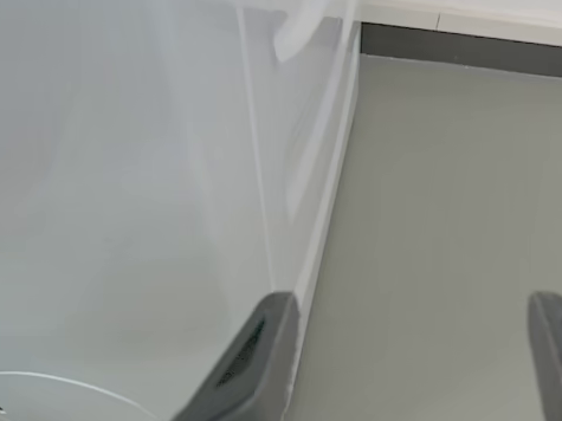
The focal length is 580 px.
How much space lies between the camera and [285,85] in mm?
318

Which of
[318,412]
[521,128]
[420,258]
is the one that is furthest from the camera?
[521,128]

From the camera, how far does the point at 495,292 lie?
522 mm

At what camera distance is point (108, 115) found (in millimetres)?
192

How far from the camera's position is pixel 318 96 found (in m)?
0.450

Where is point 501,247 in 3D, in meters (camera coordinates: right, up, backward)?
(0.220, -0.035, -0.561)

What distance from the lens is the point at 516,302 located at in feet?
1.684

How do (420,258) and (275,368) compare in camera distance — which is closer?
(275,368)

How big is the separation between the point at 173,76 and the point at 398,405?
0.357m

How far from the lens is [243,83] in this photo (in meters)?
0.239

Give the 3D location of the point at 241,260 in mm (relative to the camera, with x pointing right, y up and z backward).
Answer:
(-17, -22, -264)

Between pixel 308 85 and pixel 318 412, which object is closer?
pixel 308 85

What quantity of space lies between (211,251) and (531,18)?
0.666 metres

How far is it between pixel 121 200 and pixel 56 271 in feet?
0.202

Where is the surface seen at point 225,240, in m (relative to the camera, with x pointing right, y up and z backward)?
(-0.021, -0.012, -0.237)

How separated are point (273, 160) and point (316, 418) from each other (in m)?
0.239

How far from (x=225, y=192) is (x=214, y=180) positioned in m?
0.013

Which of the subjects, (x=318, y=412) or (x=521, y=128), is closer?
(x=318, y=412)

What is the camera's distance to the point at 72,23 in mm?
172

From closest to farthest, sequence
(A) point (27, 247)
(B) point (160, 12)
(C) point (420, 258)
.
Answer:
(B) point (160, 12), (A) point (27, 247), (C) point (420, 258)

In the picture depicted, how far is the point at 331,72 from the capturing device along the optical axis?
50.7cm

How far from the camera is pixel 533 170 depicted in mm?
640

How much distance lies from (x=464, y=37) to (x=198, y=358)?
641 millimetres
